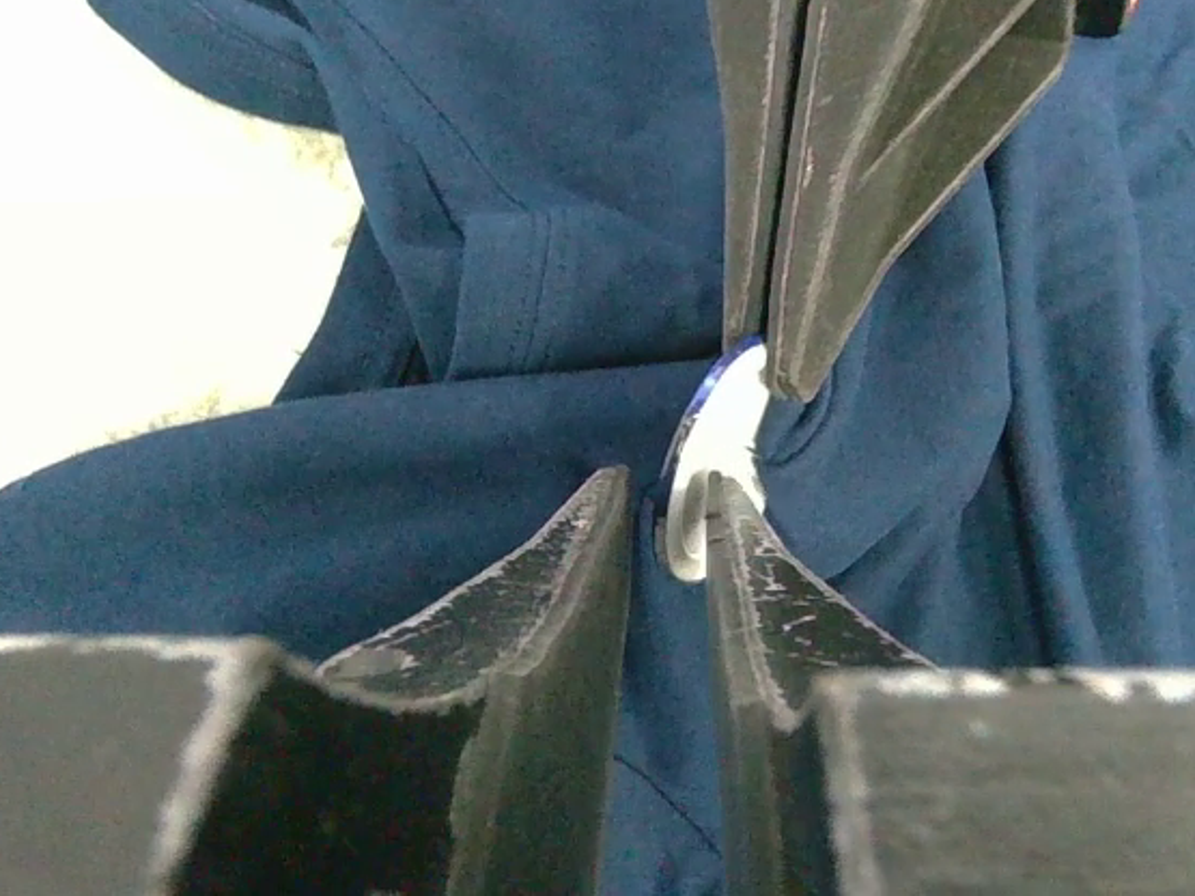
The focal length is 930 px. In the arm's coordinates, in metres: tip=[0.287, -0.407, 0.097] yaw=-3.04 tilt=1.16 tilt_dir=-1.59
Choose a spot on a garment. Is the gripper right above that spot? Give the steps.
Garment: at (1079, 464)
Going straight down, the gripper lands at: (592, 536)
Offset right in the picture ~ 0.117 m
Offset up in the picture ~ 0.019 m
Picture right, in the arm's axes = (cos(yaw), sin(yaw)) = (cos(-3.04), sin(-3.04)) = (-0.995, -0.101)
Picture up, in the arm's axes = (-sin(yaw), cos(yaw)) = (0.101, -0.995)
Move = offset right * picture right + offset up * picture up = 0.117 * (-0.995, -0.101) + 0.019 * (0.101, -0.995) = (-0.114, -0.031) m
New position = tip + move = (0.287, -0.407) + (-0.114, -0.031) = (0.173, -0.438) m
Length of the move = sqrt((-0.114)**2 + (-0.031)**2) = 0.118 m
Lined up (within 0.02 m)? 0.118 >= 0.02, so no
